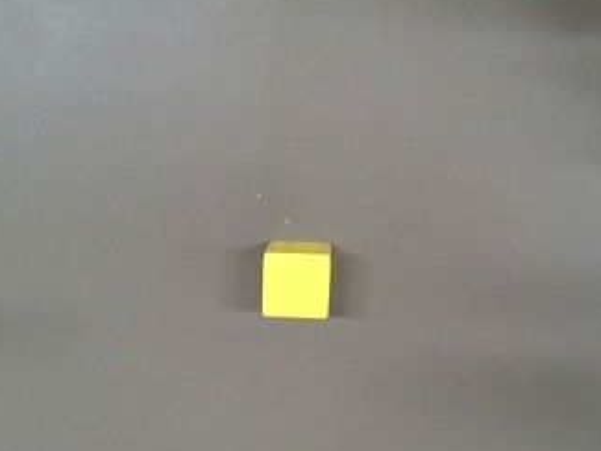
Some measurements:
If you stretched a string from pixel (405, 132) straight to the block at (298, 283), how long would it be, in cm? ~15 cm
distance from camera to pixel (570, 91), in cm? ~55 cm
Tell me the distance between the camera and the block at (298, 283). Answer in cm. ~53 cm
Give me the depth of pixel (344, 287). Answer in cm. ~58 cm
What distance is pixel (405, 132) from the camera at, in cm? ~56 cm
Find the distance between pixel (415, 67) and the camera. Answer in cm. ~55 cm
